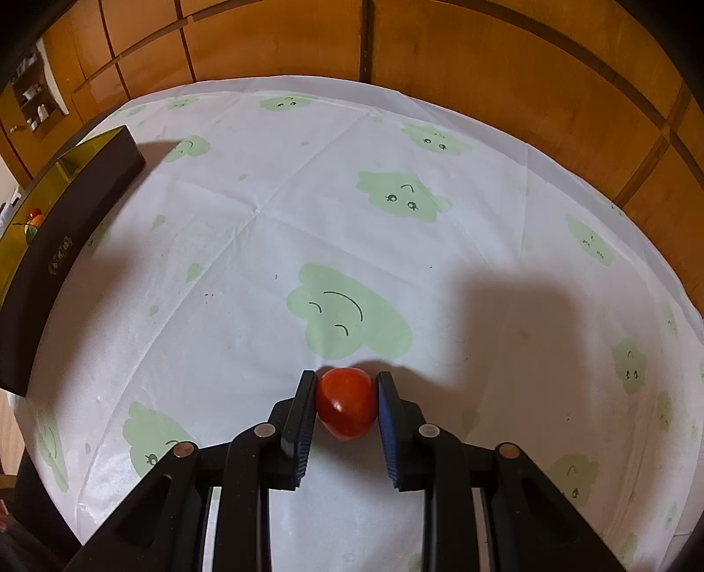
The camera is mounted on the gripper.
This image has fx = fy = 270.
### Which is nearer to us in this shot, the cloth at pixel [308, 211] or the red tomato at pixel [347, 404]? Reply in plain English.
Of the two, the cloth at pixel [308, 211] and the red tomato at pixel [347, 404], the one nearest the camera is the red tomato.

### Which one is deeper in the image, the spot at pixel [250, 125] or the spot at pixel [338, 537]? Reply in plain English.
Comparing the spot at pixel [338, 537] with the spot at pixel [250, 125], the object at greater depth is the spot at pixel [250, 125].

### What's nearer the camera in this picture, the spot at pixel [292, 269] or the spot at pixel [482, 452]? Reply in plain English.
Of the spot at pixel [292, 269] and the spot at pixel [482, 452], nearest the camera position is the spot at pixel [482, 452].

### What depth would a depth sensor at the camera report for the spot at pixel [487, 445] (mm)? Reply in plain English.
From the viewpoint of this photo, the spot at pixel [487, 445] is 110 millimeters away.

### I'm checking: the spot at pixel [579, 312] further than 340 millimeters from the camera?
no

